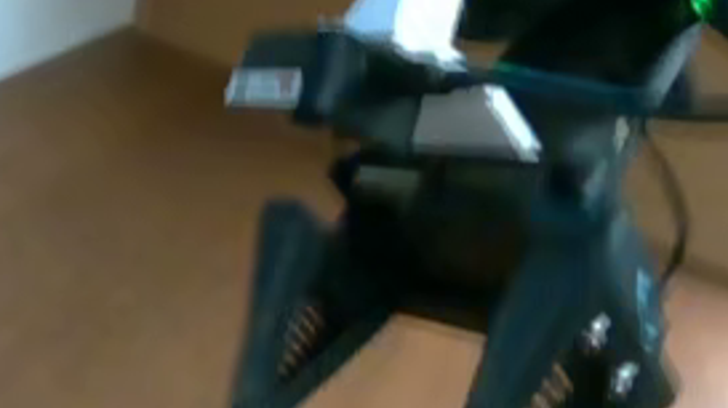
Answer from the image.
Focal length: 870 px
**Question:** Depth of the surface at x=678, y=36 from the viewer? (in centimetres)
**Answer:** 30.0 centimetres

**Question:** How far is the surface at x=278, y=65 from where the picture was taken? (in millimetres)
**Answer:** 240 millimetres

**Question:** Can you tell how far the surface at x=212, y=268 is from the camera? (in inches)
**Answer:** 28.0 inches

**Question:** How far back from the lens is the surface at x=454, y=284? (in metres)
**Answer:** 0.299 metres

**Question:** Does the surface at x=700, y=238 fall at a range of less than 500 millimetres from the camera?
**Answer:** No

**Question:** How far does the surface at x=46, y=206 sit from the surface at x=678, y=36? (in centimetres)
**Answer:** 55.0 centimetres

